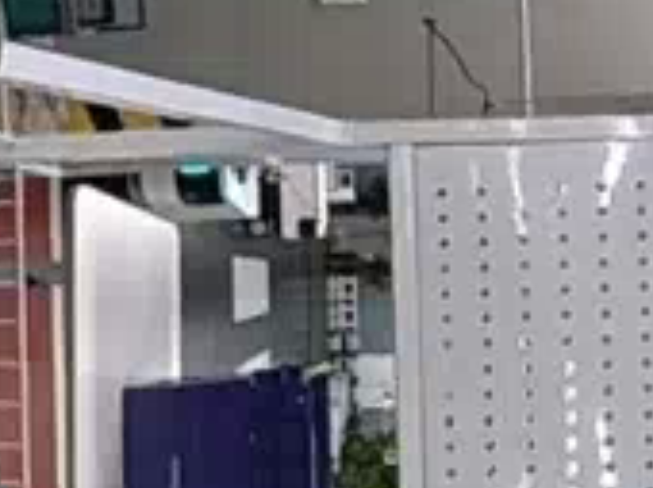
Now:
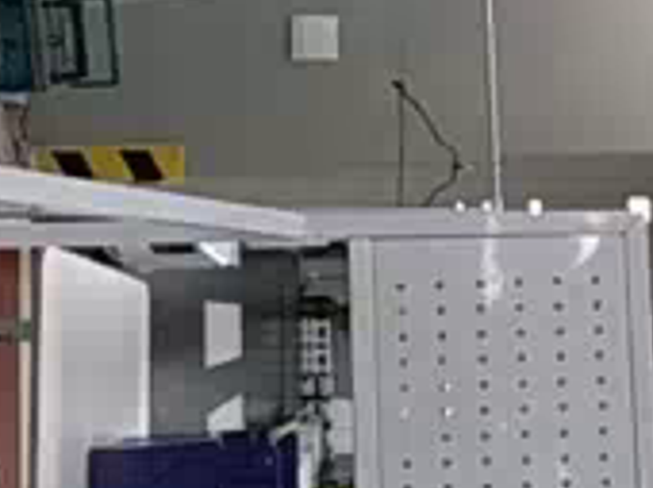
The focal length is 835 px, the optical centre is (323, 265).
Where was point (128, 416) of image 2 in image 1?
[161, 360]
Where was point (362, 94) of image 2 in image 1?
[392, 36]
